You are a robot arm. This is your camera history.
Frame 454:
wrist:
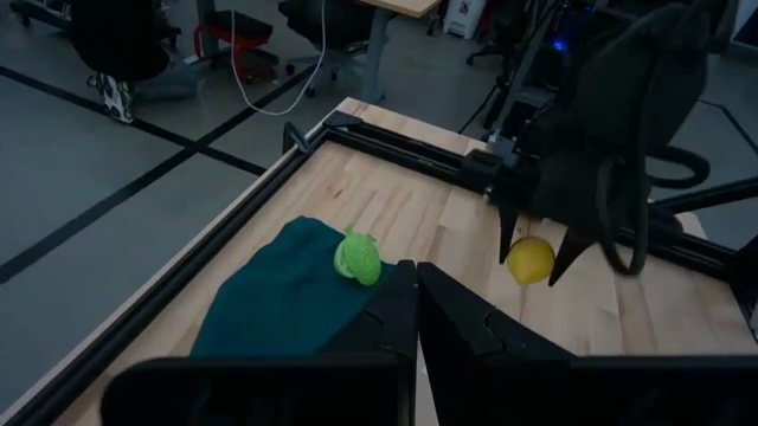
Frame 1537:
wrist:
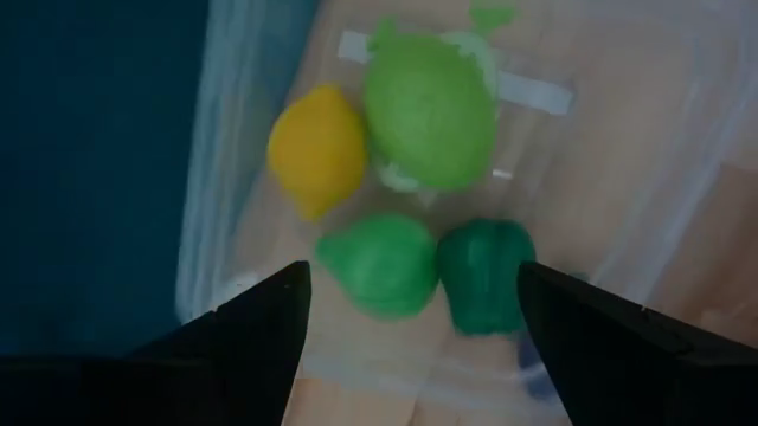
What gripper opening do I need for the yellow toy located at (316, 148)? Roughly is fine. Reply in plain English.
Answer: In reality, the yellow toy located at (316, 148) is 0.04 metres wide.
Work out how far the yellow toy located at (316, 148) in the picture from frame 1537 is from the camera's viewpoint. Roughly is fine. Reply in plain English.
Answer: Relative to the camera, the yellow toy located at (316, 148) in the picture from frame 1537 sits at a depth of 0.15 metres.
